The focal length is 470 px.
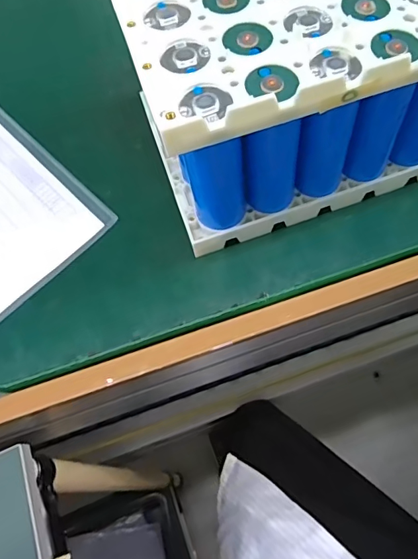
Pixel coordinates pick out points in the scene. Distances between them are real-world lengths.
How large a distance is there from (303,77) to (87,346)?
0.826 feet

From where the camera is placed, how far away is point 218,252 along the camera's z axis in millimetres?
392

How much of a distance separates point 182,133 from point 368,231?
0.211m

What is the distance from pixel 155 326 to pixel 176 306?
0.022 meters

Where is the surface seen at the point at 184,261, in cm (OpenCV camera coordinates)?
(-2.0, -1.7, 39.3)

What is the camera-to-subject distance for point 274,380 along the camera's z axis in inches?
29.08

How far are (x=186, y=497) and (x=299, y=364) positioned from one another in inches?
20.82

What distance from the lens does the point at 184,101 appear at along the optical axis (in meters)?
0.272

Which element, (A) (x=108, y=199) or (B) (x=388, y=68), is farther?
(A) (x=108, y=199)

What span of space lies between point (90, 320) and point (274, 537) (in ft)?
0.857

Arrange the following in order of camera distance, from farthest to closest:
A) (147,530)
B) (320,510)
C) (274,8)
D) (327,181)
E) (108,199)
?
(147,530) → (320,510) → (108,199) → (327,181) → (274,8)

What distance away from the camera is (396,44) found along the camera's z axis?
27.2 centimetres

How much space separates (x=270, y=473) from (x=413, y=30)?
44.4 cm

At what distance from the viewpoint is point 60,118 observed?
0.466 metres

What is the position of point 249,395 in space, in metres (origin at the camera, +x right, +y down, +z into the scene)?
(0.062, 0.169, 0.733)

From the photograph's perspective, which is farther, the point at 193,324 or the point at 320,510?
the point at 320,510

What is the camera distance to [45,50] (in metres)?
0.515

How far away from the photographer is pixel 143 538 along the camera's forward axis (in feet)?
2.889

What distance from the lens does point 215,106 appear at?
0.267 m

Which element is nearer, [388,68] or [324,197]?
[388,68]

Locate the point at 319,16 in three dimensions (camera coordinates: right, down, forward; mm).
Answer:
(73, -175, 288)

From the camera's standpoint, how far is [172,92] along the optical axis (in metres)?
0.274

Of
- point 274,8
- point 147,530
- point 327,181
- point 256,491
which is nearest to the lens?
point 274,8
